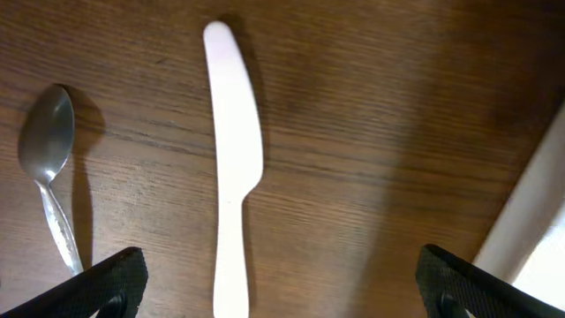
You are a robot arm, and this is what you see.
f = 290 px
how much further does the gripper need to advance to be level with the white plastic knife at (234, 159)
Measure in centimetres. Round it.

5 cm

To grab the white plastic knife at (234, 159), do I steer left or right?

Left

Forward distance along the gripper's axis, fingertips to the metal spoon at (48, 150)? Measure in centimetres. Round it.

5 cm

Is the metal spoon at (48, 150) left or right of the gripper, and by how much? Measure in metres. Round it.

0.11 m to the left

